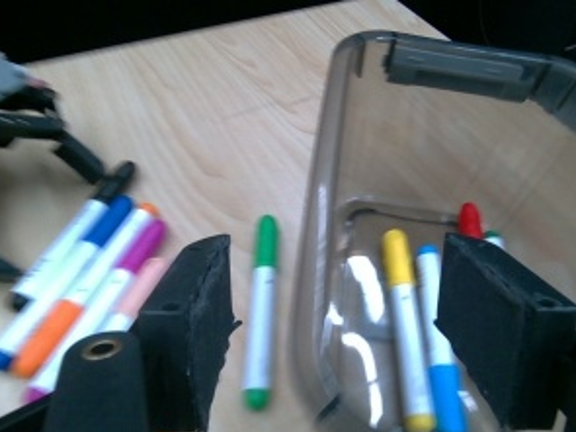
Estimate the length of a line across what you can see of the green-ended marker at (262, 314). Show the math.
True size ≈ 13.0 cm
Edge pixels: (254, 409), (271, 216)
Size in the image = √((271 - 254)² + (409 - 216)²) = 194 px
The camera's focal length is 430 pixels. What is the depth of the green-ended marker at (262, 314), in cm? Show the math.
Distance = focal length · true size / size in the image = 430 · 13.0 / 194 = 28.8 cm
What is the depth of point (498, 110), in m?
0.28
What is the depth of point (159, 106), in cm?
39.5
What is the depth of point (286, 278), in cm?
29.6
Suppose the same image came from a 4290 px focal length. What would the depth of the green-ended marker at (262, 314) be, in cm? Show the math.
Distance = focal length · true size / size in the image = 4290 · 13.0 / 194 = 287.5 cm
